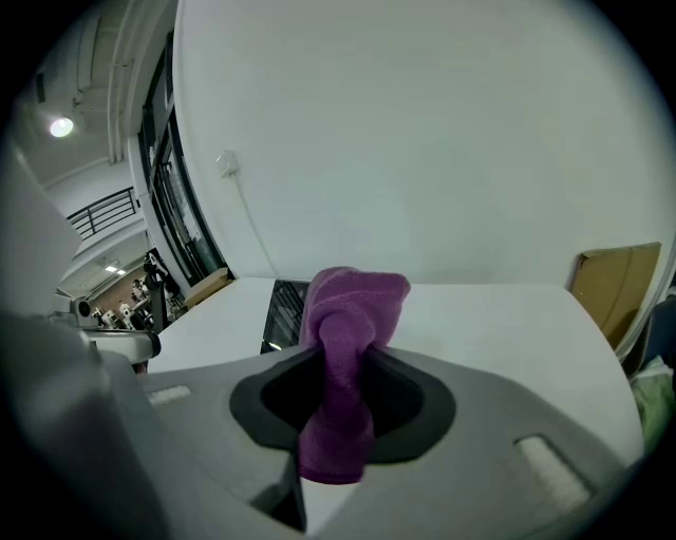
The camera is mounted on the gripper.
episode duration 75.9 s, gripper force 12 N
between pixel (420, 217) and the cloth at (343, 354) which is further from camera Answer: pixel (420, 217)
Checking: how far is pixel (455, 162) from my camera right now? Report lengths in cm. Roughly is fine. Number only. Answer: 26
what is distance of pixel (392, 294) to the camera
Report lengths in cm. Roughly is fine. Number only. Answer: 10
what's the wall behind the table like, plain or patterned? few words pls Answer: Plain, no pattern
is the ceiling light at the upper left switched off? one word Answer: No
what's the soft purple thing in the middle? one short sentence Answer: It's a purple cloth, bunched up in the gripper.
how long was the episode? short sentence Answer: The episode lasted 75.9 s.
